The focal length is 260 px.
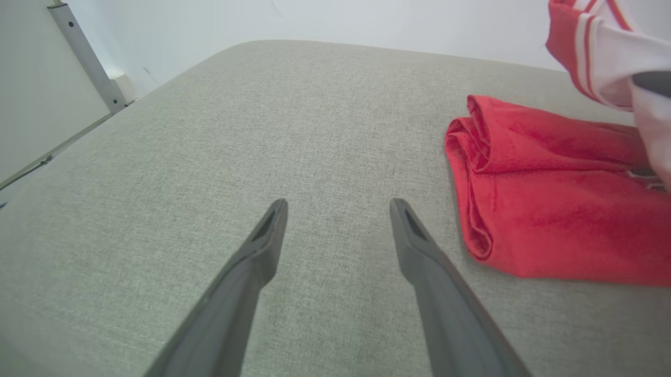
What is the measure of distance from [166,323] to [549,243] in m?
0.225

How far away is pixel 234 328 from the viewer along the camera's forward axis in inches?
2.52

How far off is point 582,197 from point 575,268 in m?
0.048

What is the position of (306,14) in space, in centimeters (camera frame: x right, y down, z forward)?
(-7.1, -42.5, 56.8)

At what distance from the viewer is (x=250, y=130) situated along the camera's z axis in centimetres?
22.8

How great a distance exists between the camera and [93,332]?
0.134 meters

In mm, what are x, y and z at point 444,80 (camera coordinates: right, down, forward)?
(124, -139, 291)

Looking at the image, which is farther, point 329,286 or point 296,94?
point 296,94

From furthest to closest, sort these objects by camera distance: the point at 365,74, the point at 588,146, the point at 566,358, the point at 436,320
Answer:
1. the point at 365,74
2. the point at 588,146
3. the point at 566,358
4. the point at 436,320

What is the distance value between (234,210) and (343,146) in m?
0.099

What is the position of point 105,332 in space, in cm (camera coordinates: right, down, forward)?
(-12.9, 7.4, 13.3)

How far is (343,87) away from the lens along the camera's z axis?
0.279 meters

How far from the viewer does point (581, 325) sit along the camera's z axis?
5.18 inches

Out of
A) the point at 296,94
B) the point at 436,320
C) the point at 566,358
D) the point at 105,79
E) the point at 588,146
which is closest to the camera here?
the point at 436,320

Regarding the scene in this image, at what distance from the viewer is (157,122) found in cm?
24.8

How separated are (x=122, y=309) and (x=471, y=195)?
224mm

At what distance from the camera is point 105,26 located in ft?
2.173

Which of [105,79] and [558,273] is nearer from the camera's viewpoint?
[558,273]

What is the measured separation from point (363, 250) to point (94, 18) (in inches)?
39.64

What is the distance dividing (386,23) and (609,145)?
52.0cm

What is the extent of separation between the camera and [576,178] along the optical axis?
16.9 cm

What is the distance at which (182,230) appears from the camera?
0.555 feet

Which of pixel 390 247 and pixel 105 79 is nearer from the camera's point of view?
pixel 390 247
